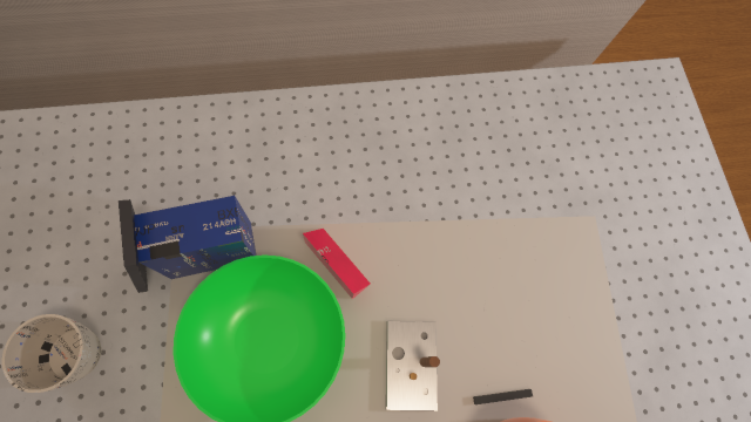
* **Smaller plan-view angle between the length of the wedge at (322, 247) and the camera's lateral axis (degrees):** 49 deg
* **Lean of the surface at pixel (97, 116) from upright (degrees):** 90 deg
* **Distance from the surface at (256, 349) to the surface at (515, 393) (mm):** 297 millimetres
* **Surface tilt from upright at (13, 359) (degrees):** 5 deg
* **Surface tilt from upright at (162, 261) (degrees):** 2 deg
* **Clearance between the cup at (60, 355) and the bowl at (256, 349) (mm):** 83 millimetres
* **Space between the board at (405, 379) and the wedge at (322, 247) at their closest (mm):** 46 millimetres
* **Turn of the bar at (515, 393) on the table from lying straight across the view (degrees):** 7 deg
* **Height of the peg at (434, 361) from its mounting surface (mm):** 61 millimetres
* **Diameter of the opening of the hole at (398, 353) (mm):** 14 millimetres
